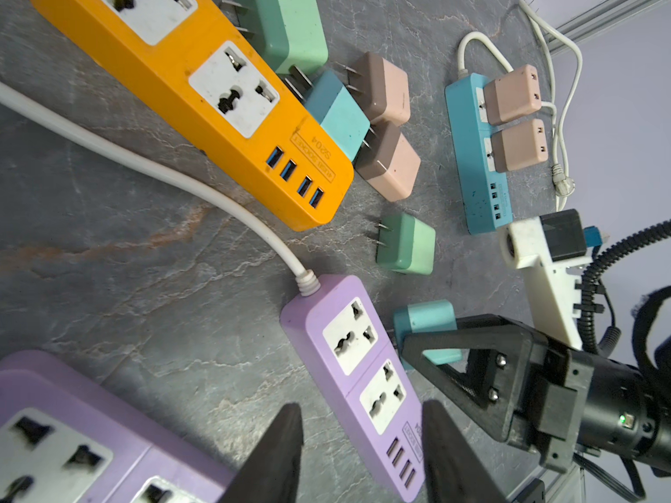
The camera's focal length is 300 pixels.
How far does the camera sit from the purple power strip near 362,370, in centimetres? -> 18.9 cm
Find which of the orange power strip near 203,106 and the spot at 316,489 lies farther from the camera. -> The spot at 316,489
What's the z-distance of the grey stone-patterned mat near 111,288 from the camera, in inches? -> 5.7 in
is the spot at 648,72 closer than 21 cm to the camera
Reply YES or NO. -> NO
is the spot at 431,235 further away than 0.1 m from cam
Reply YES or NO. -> YES
